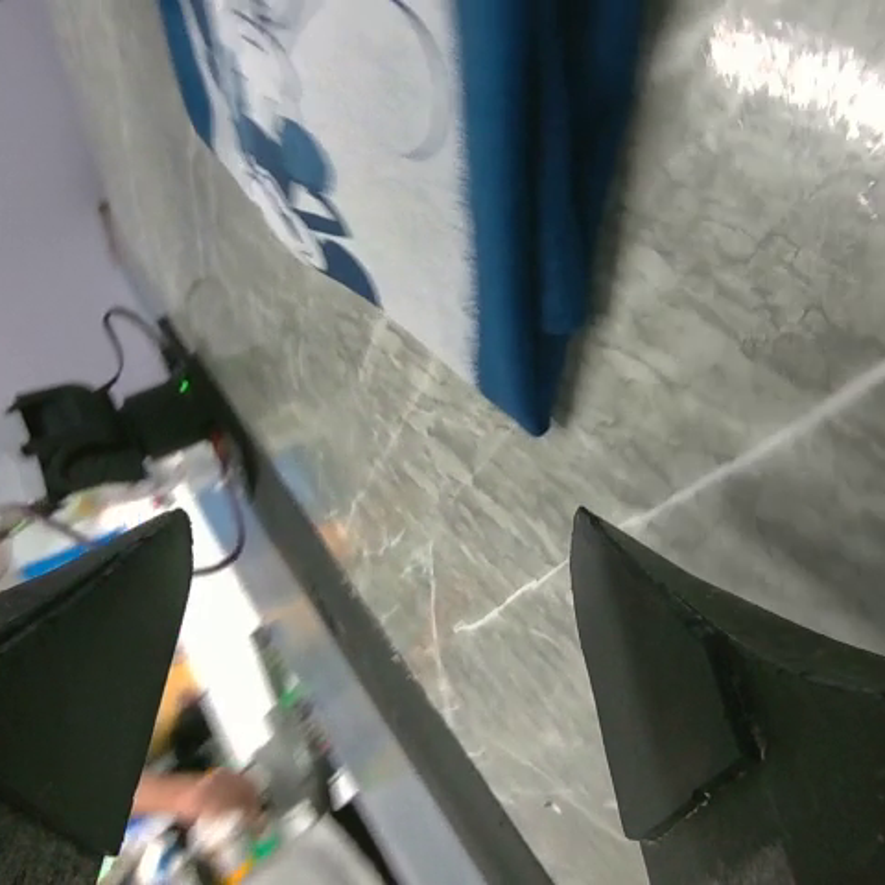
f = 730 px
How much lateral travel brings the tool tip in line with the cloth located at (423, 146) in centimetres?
0.9 centimeters right
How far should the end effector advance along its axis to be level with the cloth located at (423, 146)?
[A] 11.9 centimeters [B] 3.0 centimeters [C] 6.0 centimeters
C
